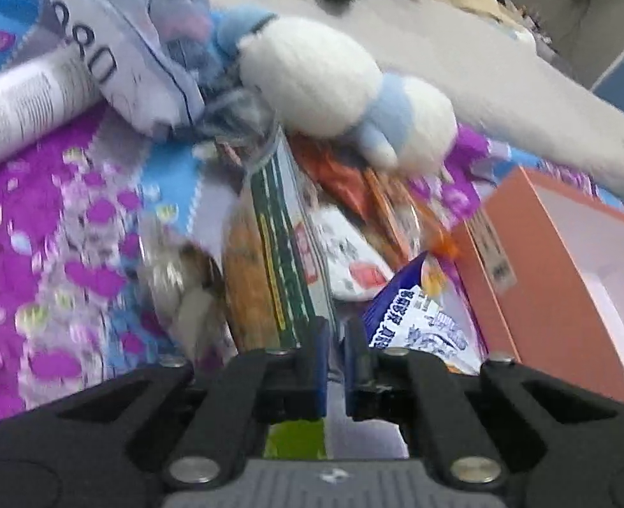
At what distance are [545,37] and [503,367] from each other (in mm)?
2342

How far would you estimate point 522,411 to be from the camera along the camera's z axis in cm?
7.5

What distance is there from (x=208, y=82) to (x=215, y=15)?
10.6 centimetres

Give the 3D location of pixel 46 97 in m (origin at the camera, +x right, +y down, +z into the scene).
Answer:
(-0.192, -0.107, 0.290)

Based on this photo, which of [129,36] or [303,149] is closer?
[129,36]

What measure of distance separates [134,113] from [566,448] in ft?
1.102

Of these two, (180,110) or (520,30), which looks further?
(520,30)

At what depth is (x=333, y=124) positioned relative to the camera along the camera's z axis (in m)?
0.418

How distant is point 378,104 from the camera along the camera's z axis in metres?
0.429

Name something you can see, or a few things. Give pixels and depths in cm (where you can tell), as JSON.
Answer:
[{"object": "grey pillow", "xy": [497, 85], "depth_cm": 71.5}, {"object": "open orange box", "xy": [580, 289], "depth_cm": 34.0}, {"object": "green-striped snack bag", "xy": [283, 251]}, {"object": "white tube", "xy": [19, 110], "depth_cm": 27.1}]

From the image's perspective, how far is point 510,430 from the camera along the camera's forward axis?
0.254ft

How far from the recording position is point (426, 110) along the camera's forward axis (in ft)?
1.433

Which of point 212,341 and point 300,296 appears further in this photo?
point 212,341

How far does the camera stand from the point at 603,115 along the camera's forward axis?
3.060ft

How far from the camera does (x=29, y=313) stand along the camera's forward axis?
0.238m

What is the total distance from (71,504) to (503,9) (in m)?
1.432

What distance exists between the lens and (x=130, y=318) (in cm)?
27.8

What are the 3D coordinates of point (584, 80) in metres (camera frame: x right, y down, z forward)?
(1.224, -0.761, 1.791)
